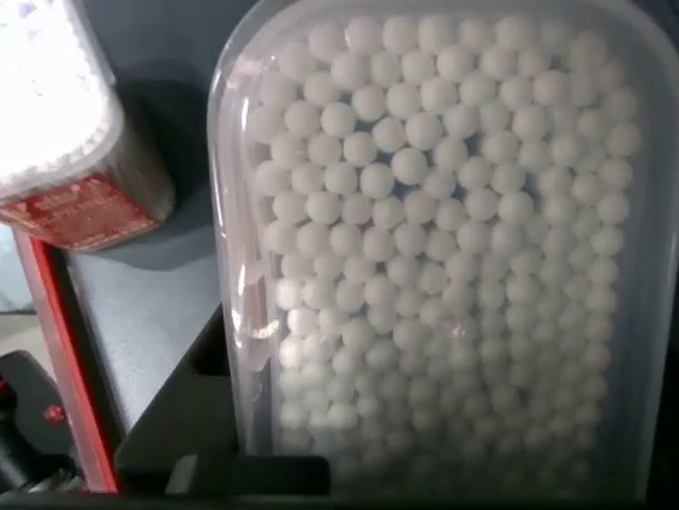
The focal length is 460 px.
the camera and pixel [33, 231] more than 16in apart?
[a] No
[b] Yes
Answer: a
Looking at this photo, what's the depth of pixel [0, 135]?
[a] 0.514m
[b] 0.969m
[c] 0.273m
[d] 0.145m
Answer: d
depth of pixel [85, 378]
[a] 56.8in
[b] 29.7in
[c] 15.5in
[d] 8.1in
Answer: d
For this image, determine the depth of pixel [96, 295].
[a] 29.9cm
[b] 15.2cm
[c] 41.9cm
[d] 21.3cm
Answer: d
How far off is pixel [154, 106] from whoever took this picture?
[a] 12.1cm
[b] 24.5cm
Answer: b
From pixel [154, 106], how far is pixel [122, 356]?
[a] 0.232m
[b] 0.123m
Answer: b
